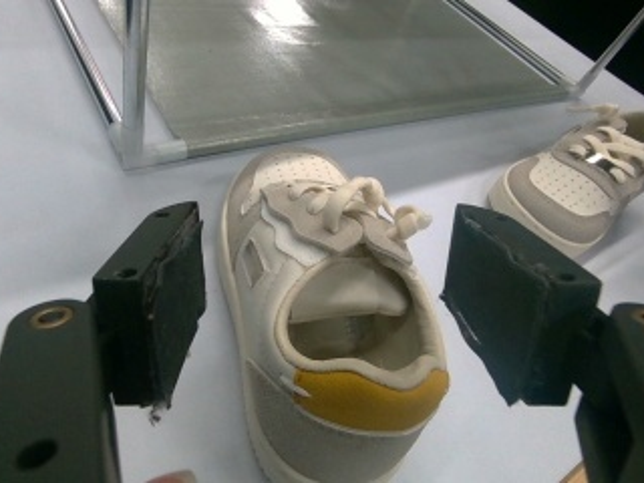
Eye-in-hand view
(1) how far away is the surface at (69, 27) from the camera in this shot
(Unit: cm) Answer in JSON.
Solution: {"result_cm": 27.9}
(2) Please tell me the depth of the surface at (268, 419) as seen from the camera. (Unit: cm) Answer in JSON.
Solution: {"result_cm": 13.6}
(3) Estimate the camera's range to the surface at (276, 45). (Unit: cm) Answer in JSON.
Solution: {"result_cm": 35.6}
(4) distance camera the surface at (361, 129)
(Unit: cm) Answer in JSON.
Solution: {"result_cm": 31.9}
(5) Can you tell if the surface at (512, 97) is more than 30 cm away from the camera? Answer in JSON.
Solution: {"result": true}
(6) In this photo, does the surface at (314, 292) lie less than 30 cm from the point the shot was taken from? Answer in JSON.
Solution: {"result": true}
